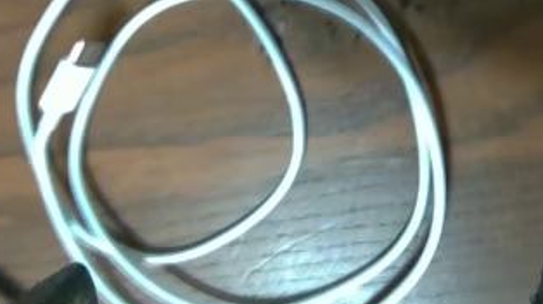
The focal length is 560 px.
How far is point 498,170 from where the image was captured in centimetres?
14.8

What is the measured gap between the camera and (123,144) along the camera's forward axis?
0.178 metres

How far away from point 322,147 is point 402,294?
0.047 meters

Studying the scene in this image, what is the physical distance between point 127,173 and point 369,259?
0.260 feet

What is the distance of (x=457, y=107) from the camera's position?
147mm

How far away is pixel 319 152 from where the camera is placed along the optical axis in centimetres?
16.1

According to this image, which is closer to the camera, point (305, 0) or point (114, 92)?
point (305, 0)

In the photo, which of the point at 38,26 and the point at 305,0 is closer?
the point at 305,0

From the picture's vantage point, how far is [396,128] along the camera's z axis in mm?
153

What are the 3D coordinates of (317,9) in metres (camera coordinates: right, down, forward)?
(0.013, -0.039, 0.152)

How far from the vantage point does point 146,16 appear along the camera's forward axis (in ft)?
0.540

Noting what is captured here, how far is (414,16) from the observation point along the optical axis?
0.475 feet

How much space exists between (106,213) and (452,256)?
10.8cm

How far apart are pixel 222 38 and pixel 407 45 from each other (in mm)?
52

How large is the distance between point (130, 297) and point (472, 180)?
11.5 cm

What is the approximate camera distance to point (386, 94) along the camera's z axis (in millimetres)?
152

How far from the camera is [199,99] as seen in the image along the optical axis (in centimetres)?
16.7

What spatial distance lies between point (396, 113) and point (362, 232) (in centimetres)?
3.6

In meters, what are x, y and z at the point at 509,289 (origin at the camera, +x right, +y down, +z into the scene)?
(0.066, 0.038, 0.154)

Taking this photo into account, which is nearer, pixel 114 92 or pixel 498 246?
pixel 498 246

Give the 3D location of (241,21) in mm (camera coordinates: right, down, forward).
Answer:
(-8, -37, 158)
